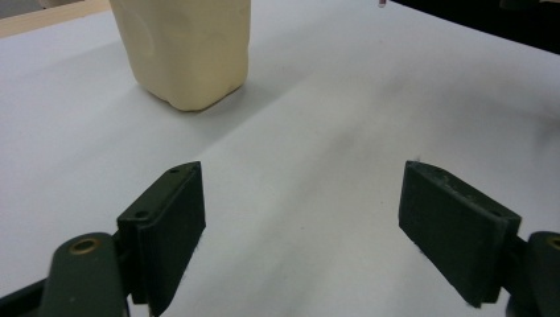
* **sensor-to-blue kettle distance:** not found
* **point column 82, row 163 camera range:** 198 mm
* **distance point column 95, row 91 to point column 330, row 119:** 210 mm
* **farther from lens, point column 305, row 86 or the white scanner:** no white scanner in this image
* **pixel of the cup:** column 184, row 50
